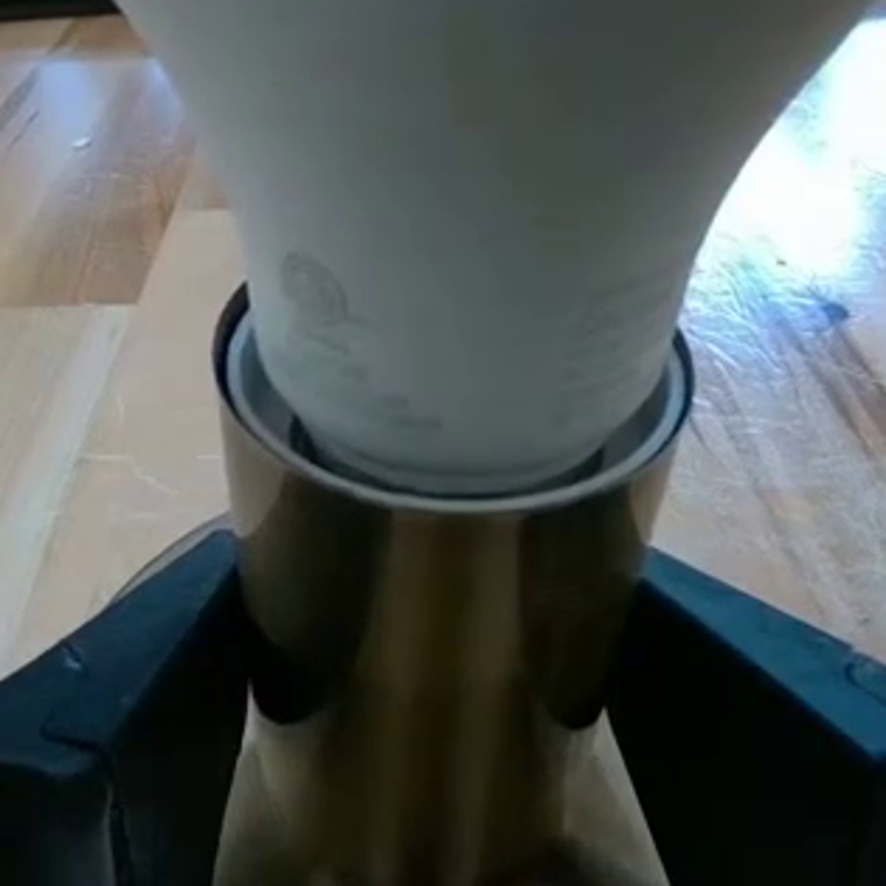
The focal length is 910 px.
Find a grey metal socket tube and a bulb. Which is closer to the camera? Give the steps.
Grey metal socket tube: pixel (426, 800), depth ~ 9.5 cm
Bulb: pixel (488, 80), depth ~ 4.5 cm
Compare the depths: 4.5 < 9.5
Answer: bulb
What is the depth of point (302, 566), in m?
0.078
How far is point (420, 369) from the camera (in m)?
0.063
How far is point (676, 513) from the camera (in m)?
0.165
